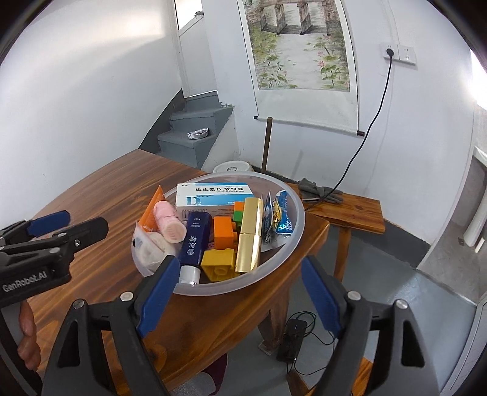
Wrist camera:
1. how far apart the pink roll at (x=169, y=222) and the wooden table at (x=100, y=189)
Use centimeters.
50.5
2. how far apart the orange pouch at (x=151, y=213) and the yellow block at (x=219, y=263)
Use centimeters.
11.8
3. how far apart the bench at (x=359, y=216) and the orange block at (x=223, y=233)
Use centimeters.
70.8
4. how far apart the gold box at (x=250, y=234) and the grey glove at (x=320, y=190)
Use centimeters.
68.8
5. Hey, how wide's the orange block at (x=223, y=233)? Use centimeters.
2.1
